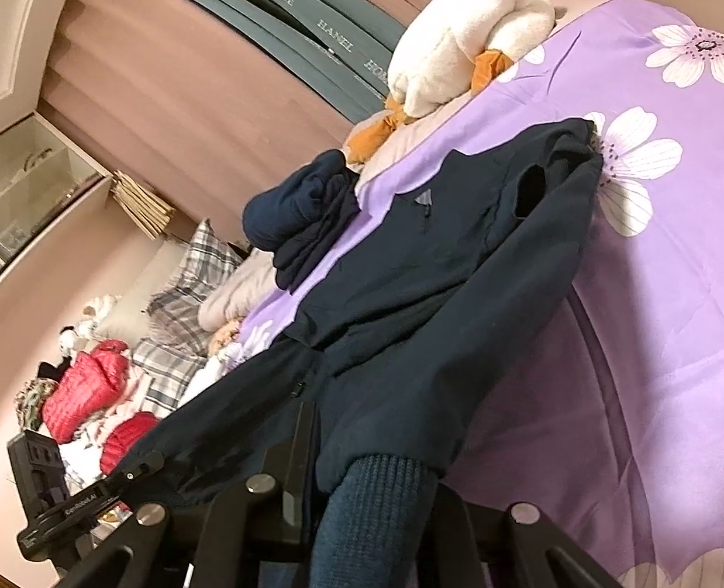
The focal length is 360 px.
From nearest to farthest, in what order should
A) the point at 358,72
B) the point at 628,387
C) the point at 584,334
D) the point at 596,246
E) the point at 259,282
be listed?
the point at 628,387
the point at 584,334
the point at 596,246
the point at 259,282
the point at 358,72

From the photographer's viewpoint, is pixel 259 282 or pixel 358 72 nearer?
pixel 259 282

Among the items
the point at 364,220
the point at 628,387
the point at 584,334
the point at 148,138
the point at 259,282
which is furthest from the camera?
the point at 148,138

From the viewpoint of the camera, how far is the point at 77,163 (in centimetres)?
148.9

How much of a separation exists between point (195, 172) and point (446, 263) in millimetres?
1673

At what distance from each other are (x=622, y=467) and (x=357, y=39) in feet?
4.788

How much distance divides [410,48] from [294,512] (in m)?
0.887

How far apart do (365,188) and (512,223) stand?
19.14 inches

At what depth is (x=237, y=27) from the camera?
1.083 metres

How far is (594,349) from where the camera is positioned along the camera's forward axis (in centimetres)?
20.2

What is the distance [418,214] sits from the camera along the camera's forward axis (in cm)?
58.5

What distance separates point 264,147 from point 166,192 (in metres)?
0.664

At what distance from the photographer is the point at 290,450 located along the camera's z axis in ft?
0.292

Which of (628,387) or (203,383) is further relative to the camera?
(203,383)

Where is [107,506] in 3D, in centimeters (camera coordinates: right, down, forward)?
(-21.9, 18.0, 20.9)

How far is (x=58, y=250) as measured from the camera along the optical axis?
137.9 cm

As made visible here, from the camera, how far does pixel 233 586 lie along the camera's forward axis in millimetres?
42

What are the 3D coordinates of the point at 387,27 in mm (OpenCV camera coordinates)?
(112, -1000, 1064)

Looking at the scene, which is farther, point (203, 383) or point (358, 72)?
point (358, 72)

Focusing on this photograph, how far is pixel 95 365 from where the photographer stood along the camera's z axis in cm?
93.9

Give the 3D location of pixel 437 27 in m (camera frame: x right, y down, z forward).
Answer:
(0.168, -0.569, 0.595)

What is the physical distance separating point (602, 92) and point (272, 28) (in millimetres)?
1241

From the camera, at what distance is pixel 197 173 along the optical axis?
1632 millimetres
